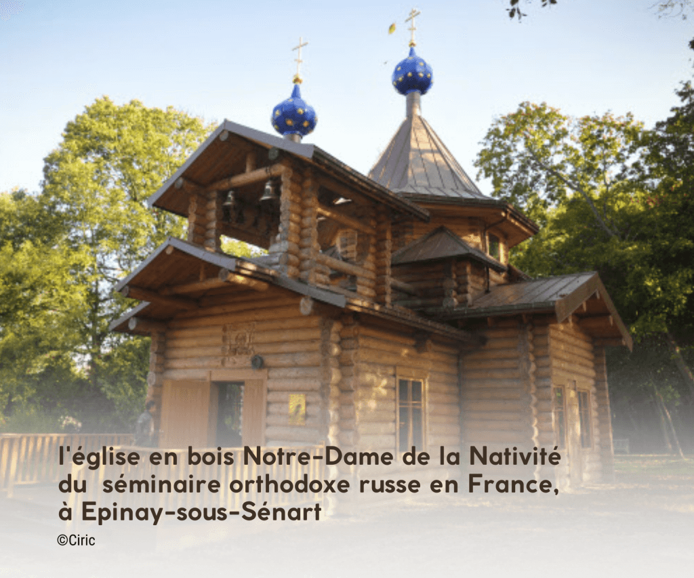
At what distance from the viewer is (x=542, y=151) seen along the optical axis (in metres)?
23.8

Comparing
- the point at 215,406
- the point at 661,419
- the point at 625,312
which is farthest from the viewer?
the point at 661,419

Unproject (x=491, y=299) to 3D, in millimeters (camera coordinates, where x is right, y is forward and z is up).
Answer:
(3233, 13328, -228)

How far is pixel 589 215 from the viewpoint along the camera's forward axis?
22703 millimetres

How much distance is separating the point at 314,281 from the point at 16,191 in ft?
55.6

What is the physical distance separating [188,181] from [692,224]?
1630 cm

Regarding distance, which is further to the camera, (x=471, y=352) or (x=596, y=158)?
(x=596, y=158)

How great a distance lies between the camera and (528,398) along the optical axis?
12164mm

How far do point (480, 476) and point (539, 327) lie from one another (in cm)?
334

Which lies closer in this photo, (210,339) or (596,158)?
(210,339)

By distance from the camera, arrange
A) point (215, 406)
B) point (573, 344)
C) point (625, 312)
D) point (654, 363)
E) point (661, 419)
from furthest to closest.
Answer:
1. point (661, 419)
2. point (654, 363)
3. point (625, 312)
4. point (573, 344)
5. point (215, 406)

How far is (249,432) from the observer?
34.5ft

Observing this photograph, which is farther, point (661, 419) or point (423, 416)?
point (661, 419)

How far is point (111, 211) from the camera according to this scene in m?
20.8

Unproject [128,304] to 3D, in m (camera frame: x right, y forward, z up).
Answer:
(-7.84, 21.28, -0.56)

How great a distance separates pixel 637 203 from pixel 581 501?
15.4m

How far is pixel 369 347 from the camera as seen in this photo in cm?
1052

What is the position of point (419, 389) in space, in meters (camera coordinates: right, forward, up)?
(1.47, 11.97, -2.02)

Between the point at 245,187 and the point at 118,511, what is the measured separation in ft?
20.9

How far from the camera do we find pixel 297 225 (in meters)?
10.3

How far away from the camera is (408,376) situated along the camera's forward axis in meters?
11.4

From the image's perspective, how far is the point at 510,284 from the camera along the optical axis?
1486cm

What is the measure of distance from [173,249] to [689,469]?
19.2 metres
